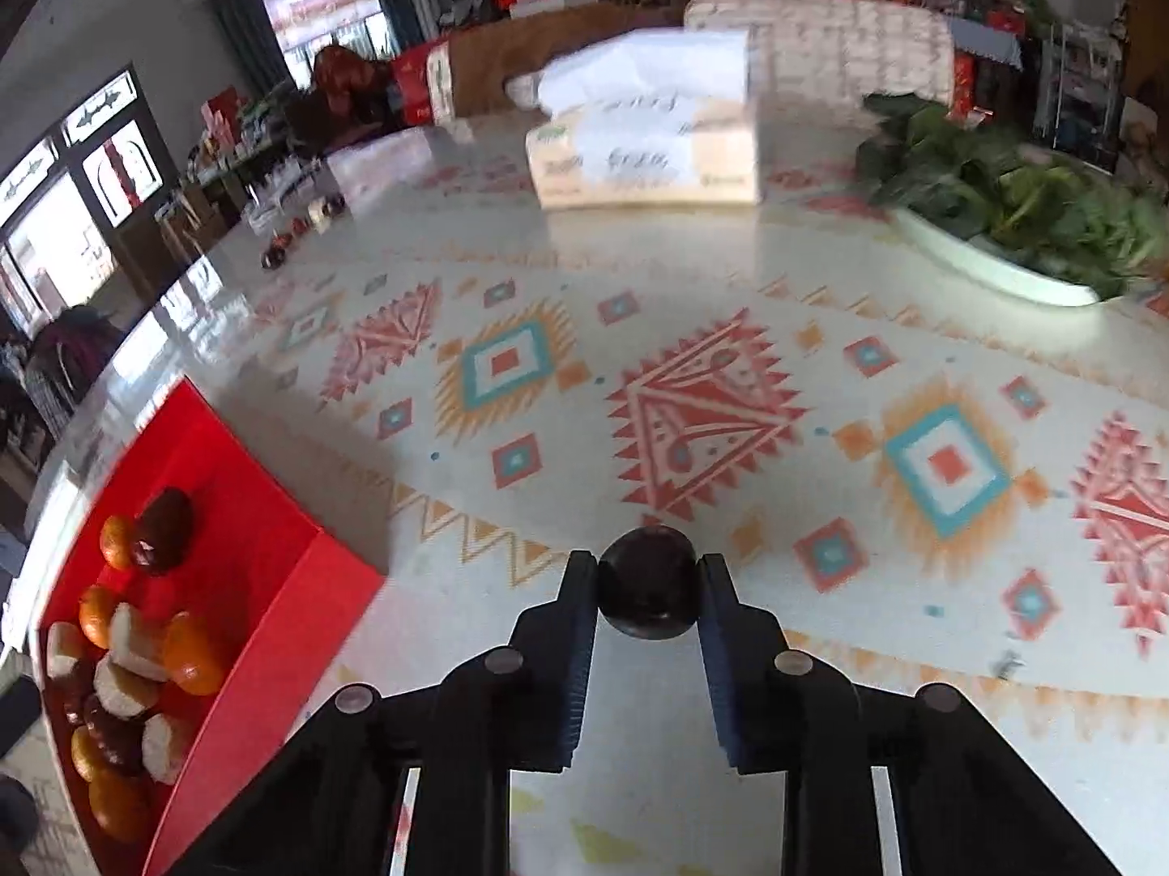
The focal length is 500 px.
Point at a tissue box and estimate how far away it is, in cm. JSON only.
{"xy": [643, 158], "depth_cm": 25.5}
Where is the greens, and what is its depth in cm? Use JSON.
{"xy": [1012, 201], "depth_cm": 17.7}
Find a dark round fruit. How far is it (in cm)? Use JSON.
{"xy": [648, 594], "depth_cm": 10.9}
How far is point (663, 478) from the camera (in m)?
0.17
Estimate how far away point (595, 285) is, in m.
0.24
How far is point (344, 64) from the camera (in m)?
2.16
